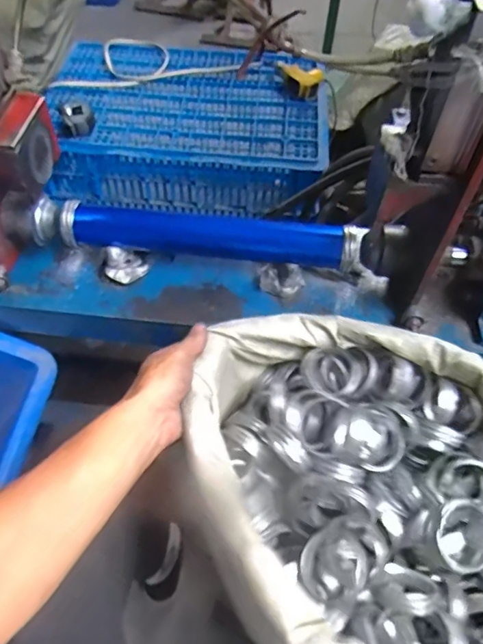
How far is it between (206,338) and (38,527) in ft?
0.753

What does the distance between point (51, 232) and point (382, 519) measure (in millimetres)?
504

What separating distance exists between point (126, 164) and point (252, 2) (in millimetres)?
634

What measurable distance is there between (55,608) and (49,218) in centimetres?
42.7

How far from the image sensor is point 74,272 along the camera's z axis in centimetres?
63.9

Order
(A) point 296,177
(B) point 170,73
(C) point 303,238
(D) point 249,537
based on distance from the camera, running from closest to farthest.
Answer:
(D) point 249,537, (C) point 303,238, (A) point 296,177, (B) point 170,73

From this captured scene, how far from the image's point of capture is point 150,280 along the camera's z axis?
63.7 centimetres

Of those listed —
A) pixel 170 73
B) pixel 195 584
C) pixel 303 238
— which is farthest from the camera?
pixel 170 73

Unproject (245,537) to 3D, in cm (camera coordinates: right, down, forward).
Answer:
(0.3, 16.9, 38.8)

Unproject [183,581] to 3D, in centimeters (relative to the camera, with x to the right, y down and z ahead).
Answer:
(-10.4, 46.1, 87.8)

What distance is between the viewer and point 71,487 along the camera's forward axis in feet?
1.192

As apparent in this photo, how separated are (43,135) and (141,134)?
1.703 ft

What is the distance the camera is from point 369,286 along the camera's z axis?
65.1 cm

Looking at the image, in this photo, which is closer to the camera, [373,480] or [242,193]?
[373,480]

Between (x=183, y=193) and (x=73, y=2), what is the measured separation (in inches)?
18.76

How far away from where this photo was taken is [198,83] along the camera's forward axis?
1.141 meters

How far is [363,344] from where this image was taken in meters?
0.526

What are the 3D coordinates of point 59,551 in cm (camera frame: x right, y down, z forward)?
(-12.9, 16.2, 35.0)

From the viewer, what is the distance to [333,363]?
1.865ft

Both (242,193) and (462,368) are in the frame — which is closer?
(462,368)

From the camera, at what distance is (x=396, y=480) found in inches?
19.80

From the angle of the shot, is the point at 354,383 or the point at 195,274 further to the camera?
the point at 195,274

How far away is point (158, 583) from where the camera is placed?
0.791m
